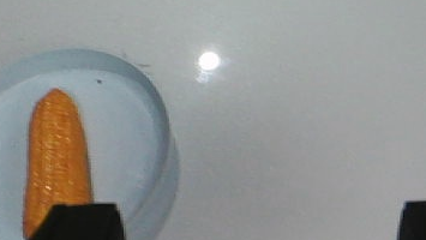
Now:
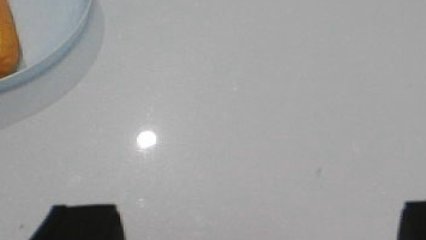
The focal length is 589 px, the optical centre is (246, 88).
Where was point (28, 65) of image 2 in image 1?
hidden
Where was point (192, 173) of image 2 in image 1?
out of view
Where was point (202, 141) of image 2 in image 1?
out of view
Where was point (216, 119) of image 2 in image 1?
out of view
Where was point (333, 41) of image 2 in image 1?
out of view
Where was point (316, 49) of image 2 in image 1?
out of view
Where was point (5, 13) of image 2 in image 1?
[83, 176]
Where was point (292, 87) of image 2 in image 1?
out of view
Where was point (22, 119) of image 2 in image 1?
out of view
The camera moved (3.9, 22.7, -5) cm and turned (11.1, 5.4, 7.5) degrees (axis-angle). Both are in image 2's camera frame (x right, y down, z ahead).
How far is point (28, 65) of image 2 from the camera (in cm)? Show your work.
Same point in image 1: hidden, so can't triangulate
Depth ≈ 47.0 cm
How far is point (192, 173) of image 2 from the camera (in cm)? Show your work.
Same point in image 1: out of view, so can't triangulate
Depth ≈ 40.9 cm
